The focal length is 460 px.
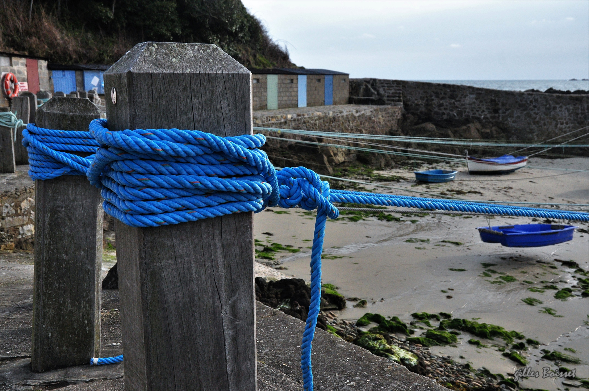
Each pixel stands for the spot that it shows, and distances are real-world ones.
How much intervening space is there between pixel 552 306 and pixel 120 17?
19.6m

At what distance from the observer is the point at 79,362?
202cm

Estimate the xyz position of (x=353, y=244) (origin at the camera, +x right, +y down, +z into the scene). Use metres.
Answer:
(1.14, 0.96, 8.90)

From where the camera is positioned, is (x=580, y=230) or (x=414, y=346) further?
(x=580, y=230)

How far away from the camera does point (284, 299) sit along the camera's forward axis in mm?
4770

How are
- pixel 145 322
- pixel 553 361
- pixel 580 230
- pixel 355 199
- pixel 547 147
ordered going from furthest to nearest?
pixel 547 147, pixel 580 230, pixel 553 361, pixel 355 199, pixel 145 322

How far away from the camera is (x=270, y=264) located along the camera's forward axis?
7438 mm

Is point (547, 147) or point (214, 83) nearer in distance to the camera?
point (214, 83)

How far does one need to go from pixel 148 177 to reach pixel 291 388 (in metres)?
1.50

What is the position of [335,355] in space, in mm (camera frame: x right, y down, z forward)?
(225, 877, 2492)

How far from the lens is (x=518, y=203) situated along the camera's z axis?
5.08 m

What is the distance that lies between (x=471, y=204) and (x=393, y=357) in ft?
7.02

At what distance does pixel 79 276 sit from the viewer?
1.93m

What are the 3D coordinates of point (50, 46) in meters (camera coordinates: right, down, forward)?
(-8.91, -5.47, 16.66)

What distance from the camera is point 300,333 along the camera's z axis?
8.95 ft

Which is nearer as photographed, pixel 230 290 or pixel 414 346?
pixel 230 290

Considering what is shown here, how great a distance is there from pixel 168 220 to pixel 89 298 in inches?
51.9

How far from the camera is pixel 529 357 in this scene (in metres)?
4.98

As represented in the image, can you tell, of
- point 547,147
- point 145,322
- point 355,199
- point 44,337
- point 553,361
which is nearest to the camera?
point 145,322

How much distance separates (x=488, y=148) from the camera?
21.1m

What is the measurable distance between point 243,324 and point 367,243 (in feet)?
26.7

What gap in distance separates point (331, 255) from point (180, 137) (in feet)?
24.5

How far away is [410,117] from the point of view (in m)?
23.7
